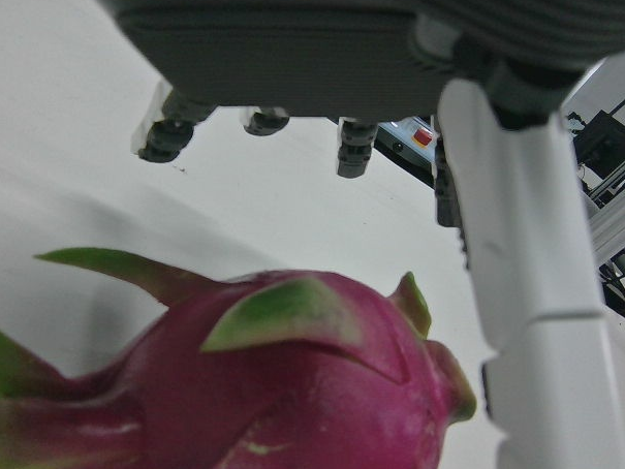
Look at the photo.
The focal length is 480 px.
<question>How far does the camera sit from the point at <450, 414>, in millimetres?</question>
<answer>about 156 millimetres</answer>
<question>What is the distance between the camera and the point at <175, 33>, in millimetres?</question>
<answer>about 90 millimetres</answer>
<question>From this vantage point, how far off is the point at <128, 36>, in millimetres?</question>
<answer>about 93 millimetres</answer>
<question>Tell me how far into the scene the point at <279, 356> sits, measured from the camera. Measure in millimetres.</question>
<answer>about 124 millimetres</answer>
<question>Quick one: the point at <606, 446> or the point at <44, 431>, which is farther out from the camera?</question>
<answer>the point at <44, 431></answer>
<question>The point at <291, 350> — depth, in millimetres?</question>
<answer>about 125 millimetres</answer>
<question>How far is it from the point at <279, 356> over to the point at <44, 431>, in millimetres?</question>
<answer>about 57 millimetres</answer>
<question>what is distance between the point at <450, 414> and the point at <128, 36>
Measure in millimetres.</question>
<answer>about 142 millimetres</answer>
